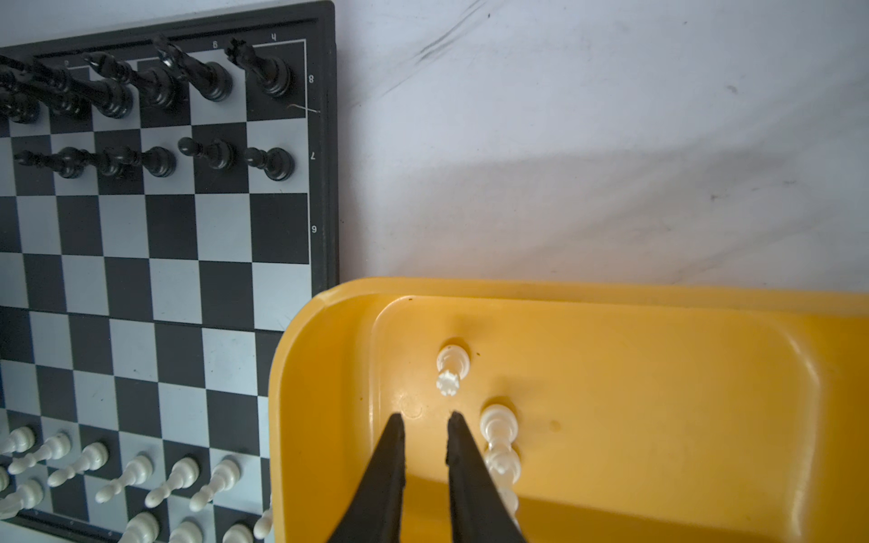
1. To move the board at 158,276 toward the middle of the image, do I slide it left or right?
right
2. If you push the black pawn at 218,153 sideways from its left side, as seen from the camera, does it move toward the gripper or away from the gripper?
toward the gripper
